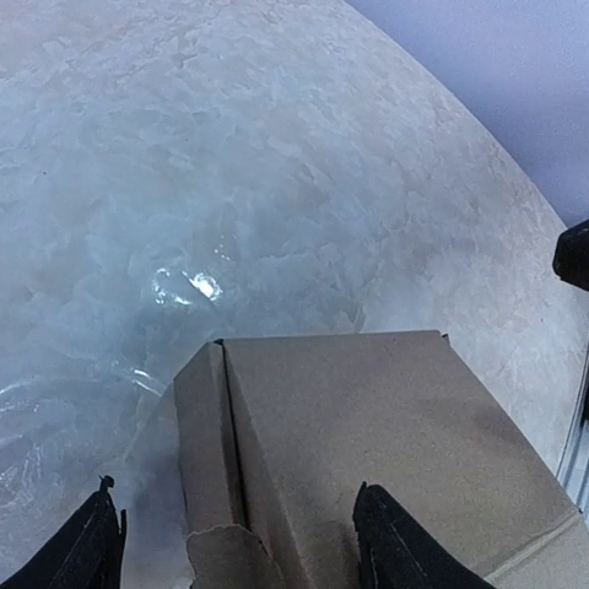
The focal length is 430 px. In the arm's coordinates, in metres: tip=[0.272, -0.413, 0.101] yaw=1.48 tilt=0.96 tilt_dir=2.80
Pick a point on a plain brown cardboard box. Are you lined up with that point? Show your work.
Plain brown cardboard box: pixel (292, 420)
Going straight down, the gripper lands at: (165, 503)
Offset right in the image ≈ 0.023 m
Offset up in the image ≈ 0.025 m
Image right, in the arm's axes = (cos(yaw), sin(yaw)) = (cos(1.48), sin(1.48)) = (0.091, 0.996)
Image up, in the arm's axes = (-sin(yaw), cos(yaw)) = (-0.996, 0.091)
Move = offset right × image right + offset up × image up = 0.023 × (0.091, 0.996) + 0.025 × (-0.996, 0.091) = (-0.023, 0.025) m
New position = tip + move = (0.272, -0.413) + (-0.023, 0.025) = (0.249, -0.388) m
Length of the move = √((-0.023)² + 0.025²) = 0.034 m
Lined up (within 0.02 m)? 0.034 ≥ 0.02, so no
